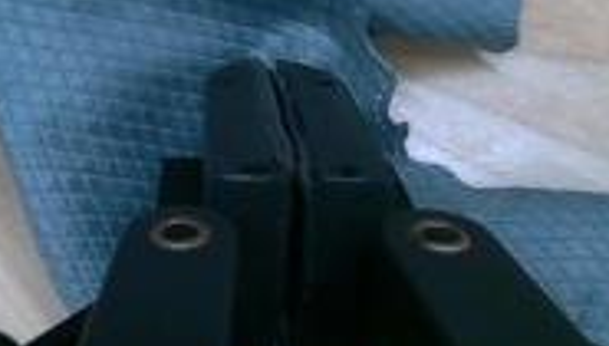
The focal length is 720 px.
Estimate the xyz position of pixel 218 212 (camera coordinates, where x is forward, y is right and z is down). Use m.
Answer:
(0.076, -0.009, 0.004)

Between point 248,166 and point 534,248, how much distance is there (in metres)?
0.041

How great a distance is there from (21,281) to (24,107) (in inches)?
1.55

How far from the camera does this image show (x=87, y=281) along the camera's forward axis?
95mm

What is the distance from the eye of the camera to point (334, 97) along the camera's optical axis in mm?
93

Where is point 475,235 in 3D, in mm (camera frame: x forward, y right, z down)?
(74, 16, 6)

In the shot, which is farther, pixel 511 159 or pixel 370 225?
pixel 511 159

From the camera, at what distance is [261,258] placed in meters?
0.079

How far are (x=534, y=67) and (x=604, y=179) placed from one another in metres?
0.023

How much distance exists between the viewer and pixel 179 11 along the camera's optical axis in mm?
97

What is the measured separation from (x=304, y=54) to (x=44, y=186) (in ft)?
0.136

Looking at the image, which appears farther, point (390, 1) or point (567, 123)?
point (567, 123)

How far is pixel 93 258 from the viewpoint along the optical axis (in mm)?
95

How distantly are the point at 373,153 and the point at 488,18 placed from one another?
0.042 metres

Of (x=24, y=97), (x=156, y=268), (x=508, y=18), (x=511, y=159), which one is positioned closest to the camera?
(x=156, y=268)

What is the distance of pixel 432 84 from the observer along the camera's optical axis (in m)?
0.137

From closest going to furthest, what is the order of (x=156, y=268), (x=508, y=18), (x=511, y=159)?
(x=156, y=268), (x=508, y=18), (x=511, y=159)

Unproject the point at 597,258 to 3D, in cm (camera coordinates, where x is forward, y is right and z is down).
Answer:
(9.6, 3.6, 1.0)

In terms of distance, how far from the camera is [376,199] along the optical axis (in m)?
0.077

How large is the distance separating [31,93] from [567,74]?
0.324 ft

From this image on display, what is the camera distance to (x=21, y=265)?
119 mm

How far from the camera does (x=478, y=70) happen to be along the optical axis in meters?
0.138

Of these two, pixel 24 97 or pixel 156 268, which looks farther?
pixel 24 97
